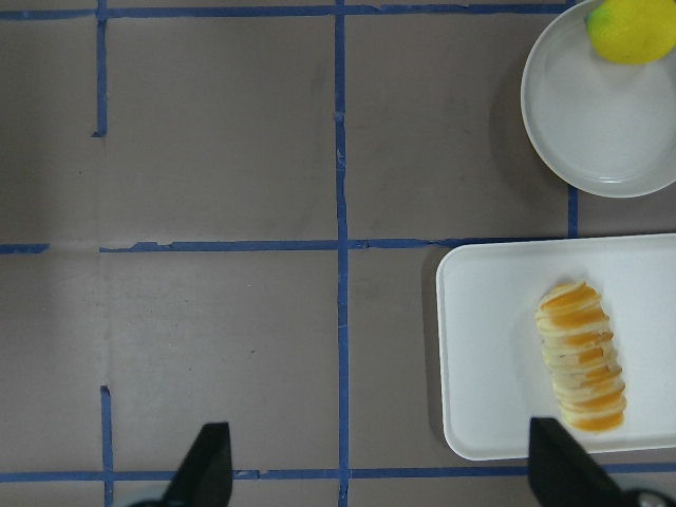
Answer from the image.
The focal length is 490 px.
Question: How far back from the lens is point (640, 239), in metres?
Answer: About 0.51m.

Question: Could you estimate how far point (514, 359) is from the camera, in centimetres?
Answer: About 51cm.

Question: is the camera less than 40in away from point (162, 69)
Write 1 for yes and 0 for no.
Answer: 1

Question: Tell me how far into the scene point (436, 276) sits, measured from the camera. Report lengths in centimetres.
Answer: About 50cm.

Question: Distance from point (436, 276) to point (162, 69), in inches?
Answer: About 14in.

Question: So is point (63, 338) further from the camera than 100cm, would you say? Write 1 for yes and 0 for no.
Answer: 0

